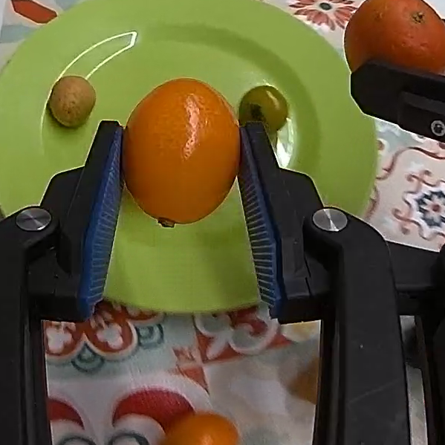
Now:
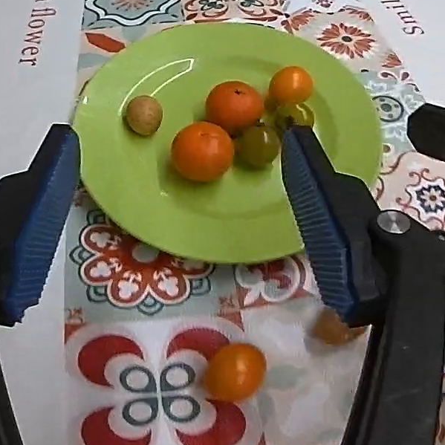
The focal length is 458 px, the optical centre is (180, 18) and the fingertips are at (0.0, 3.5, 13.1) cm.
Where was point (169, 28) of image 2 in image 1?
out of view
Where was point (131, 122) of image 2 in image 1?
[54, 110]
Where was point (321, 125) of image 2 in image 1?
[298, 118]
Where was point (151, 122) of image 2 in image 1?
[78, 109]
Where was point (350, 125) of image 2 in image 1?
[335, 118]
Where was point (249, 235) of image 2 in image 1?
[216, 269]
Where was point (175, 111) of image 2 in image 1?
[113, 96]
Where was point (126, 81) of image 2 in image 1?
[55, 59]
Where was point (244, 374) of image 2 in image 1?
out of view
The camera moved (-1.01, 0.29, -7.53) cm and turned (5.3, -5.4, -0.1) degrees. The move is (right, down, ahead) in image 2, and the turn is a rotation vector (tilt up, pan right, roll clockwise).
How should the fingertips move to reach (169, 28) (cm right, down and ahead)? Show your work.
In image 1: out of view, so can't triangulate
Depth ≈ 39.8 cm
Right of the camera = (x - centre x) × depth / focal length = (169 - 180) × 39.8 / 458 = -1.0 cm
Down from the camera = (y - centre y) × depth / focal length = (28 - 18) × 39.8 / 458 = 0.9 cm
Offset = (right, down, depth) - fingertips = (-1.0, 0.9, 39.8) - (0.0, 3.5, 13.1) = (-1.0, -2.6, 26.7) cm
Would the fingertips close on that exact spot? no
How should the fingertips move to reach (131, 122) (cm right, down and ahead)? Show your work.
In image 1: (54, 110)
Lens distortion: small
With the camera's turn undone = (54, 110) rotated by (-5.3, 5.4, 0.1) degrees = (97, 152)
Parallax in x = 97 - 131 = -34 px
Pixels from centre = 97 - 180 = -83 px
Depth = (focal length × move right - pixels from centre × move ahead) / parallax = (458 × (-1.01) - (-83) × (-7.53)) / (-34) = (-462.58 - 624.99) / (-34) = -1087.57 / (-34) = 32.0 cm
Right of the camera ≈ -3.5 cm
Down from the camera ≈ 7.5 cm
Offset = (right, down, depth) - fingertips = (-3.5, 7.5, 32.0) - (0.0, 3.5, 13.1) = (-3.5, 4.0, 18.9) cm
Would the fingertips close on that exact spot? no
